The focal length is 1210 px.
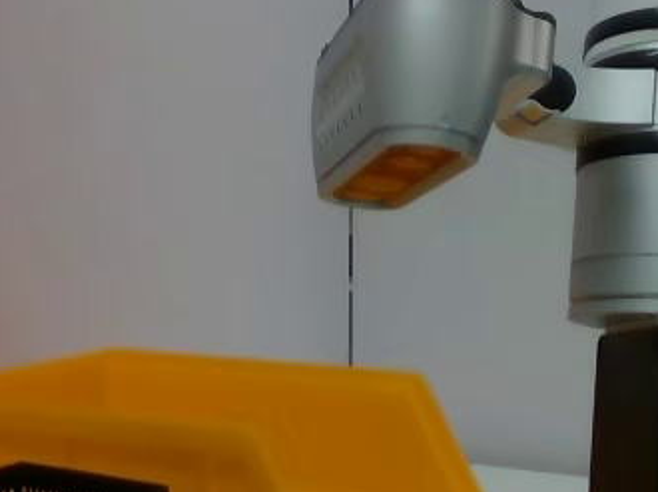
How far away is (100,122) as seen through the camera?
27.24 inches

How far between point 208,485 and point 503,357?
476 mm

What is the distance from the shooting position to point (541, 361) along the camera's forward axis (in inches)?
34.49

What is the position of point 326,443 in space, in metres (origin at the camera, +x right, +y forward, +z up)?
(-0.001, 0.566, -0.092)

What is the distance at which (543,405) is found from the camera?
34.52 inches

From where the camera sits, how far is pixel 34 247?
2.134 ft

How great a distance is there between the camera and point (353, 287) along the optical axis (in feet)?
3.10

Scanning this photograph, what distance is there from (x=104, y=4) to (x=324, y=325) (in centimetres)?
32.1

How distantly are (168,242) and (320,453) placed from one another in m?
0.23

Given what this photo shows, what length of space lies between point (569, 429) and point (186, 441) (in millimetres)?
482

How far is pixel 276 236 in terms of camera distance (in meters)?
0.85

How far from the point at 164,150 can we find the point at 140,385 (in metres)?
0.18

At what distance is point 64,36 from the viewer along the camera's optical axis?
2.185 ft

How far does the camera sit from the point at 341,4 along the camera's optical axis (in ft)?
3.03

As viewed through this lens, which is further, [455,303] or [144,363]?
[455,303]

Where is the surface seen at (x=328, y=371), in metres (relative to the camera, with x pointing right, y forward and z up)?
(0.000, 0.568, -0.059)

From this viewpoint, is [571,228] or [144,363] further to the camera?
[571,228]

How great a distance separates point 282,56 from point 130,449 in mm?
449

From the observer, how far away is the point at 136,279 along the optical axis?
72.2cm

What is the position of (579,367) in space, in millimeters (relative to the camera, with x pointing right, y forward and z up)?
(179, 861, -88)
